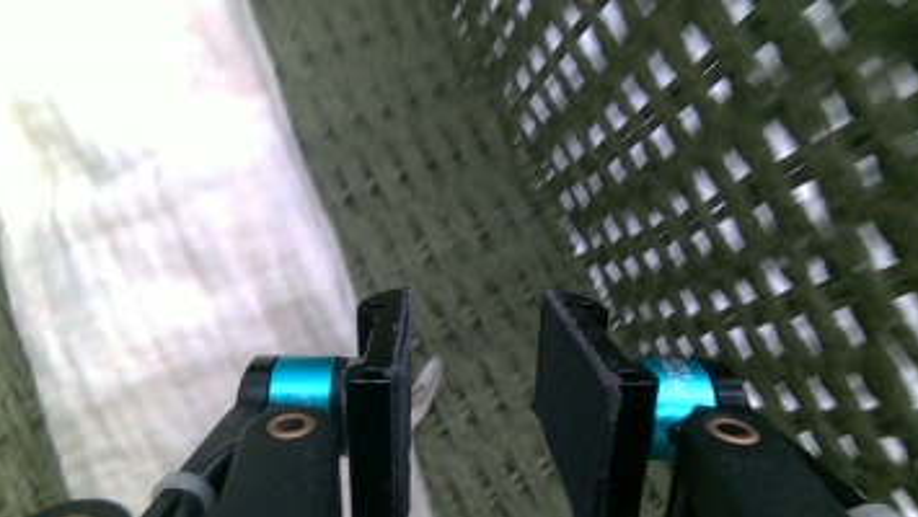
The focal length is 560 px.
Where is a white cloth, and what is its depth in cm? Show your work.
Pixel: (177, 272)
Edge pixels: (3, 264), (304, 169)
Span in pixels = √((304 - 3)² + (264 - 169)²) = 316 px
Physical span ≈ 8.3 cm
Distance from the camera = focal length · physical span / span in pixels = 560 · 8.3 / 316 = 14.7 cm
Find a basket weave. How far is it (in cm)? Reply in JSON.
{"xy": [686, 156], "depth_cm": 12.6}
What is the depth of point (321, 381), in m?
0.082
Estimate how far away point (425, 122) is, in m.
0.179
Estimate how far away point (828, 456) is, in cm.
12.7
